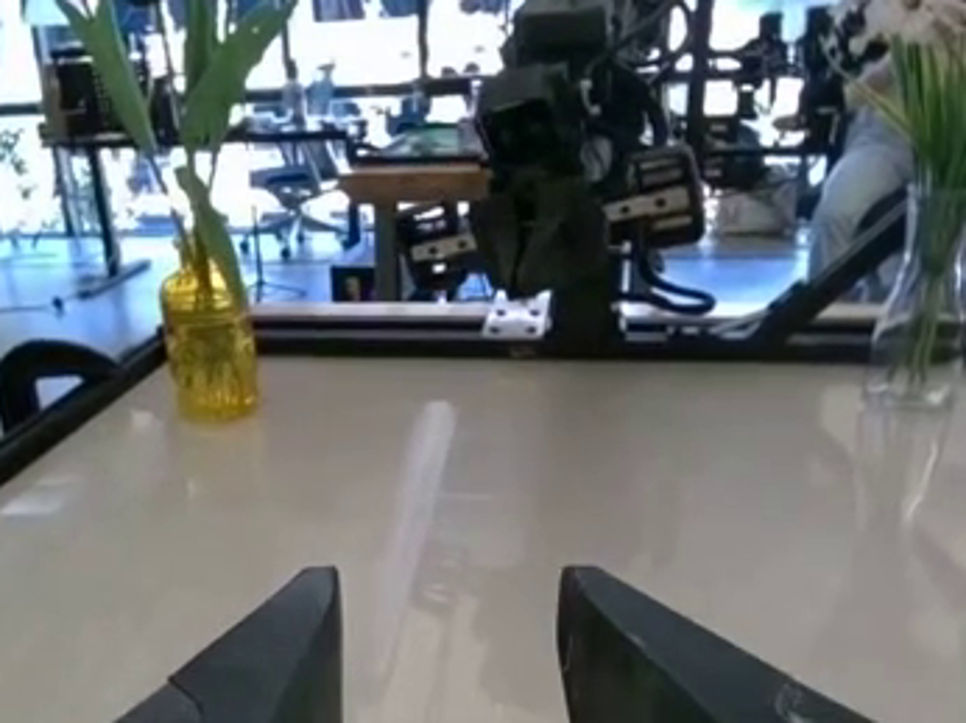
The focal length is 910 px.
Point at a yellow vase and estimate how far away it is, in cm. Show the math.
Location: (210, 347)
Edges: (200, 270), (220, 419)
Apparent span = √((220 - 200)² + (419 - 270)²) = 150 px
True span ≈ 10.8 cm
Depth = focal length · true span / apparent span = 910 · 10.8 / 150 = 65.5 cm
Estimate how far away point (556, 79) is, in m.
0.512
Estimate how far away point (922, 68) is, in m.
0.501
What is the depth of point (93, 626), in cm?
42.3
